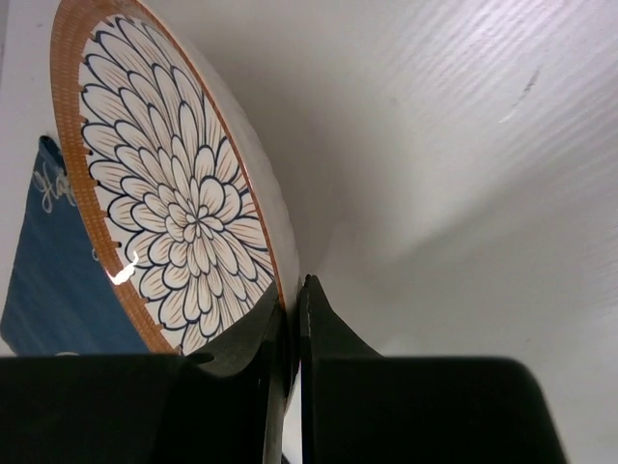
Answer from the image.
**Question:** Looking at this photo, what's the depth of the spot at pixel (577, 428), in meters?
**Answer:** 0.153

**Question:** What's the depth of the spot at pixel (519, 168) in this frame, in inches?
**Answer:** 5.2

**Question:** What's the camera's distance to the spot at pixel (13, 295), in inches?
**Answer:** 19.9

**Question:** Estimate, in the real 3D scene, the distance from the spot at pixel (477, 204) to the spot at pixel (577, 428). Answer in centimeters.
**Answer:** 10.1

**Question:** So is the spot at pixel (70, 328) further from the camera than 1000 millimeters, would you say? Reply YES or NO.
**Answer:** NO

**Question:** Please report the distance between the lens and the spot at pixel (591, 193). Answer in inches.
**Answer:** 4.8

